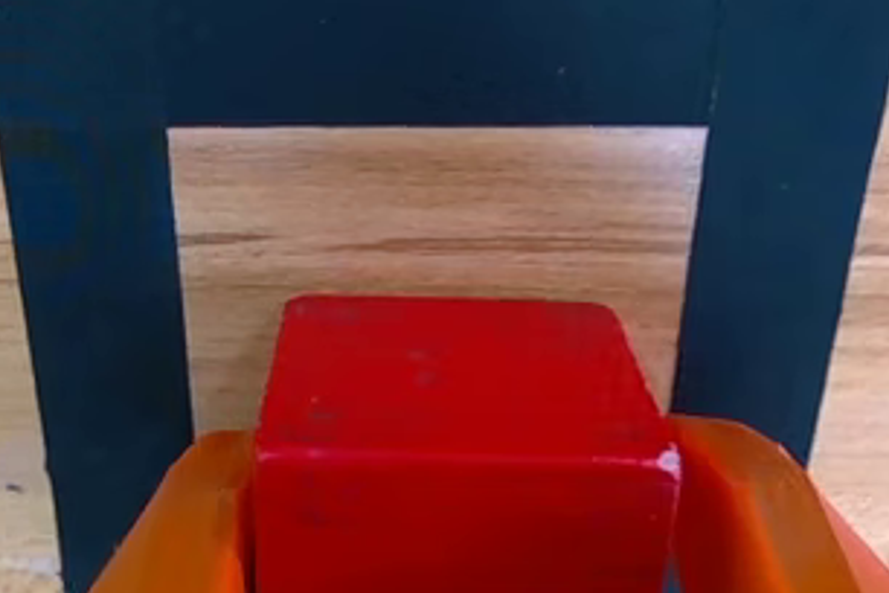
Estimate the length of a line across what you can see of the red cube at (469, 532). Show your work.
True size ≈ 4.0 cm
Opposite edges: (248, 523), (671, 542)
Apparent size = √((671 - 248)² + (542 - 523)²) = 423 px
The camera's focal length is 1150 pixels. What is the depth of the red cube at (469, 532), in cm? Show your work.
Distance = focal length × true size / apparent size = 1150 × 4.0 / 423 = 10.9 cm
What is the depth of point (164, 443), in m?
0.151
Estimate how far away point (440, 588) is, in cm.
11.0
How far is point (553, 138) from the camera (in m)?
0.132
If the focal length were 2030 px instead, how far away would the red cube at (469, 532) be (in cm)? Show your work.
Distance = focal length × true size / apparent size = 2030 × 4.0 / 423 = 19.2 cm
